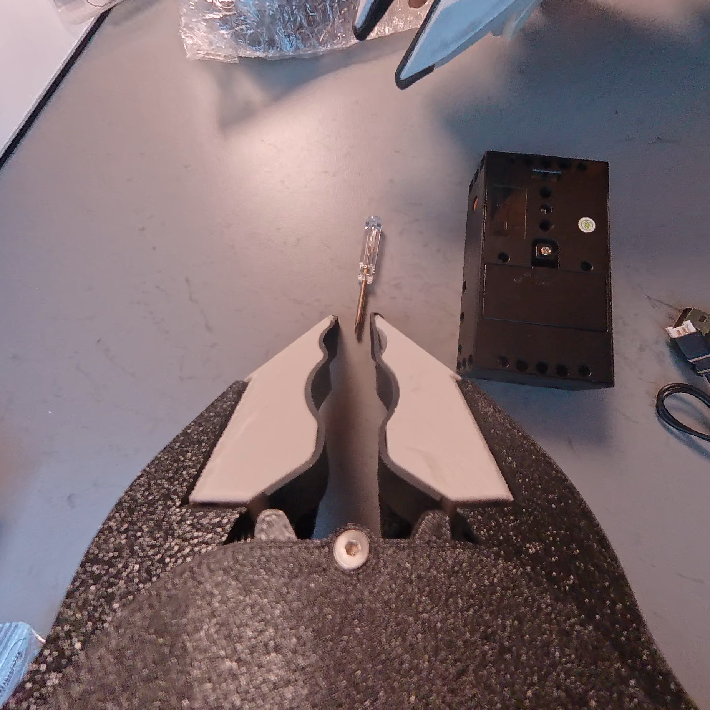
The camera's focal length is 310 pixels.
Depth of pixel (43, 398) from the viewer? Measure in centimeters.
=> 15.1
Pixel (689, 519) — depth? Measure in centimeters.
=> 13.3
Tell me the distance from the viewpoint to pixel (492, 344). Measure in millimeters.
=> 126
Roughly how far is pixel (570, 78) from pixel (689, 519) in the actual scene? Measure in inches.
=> 9.3
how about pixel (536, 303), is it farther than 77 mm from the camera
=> Yes
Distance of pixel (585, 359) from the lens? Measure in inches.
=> 4.9
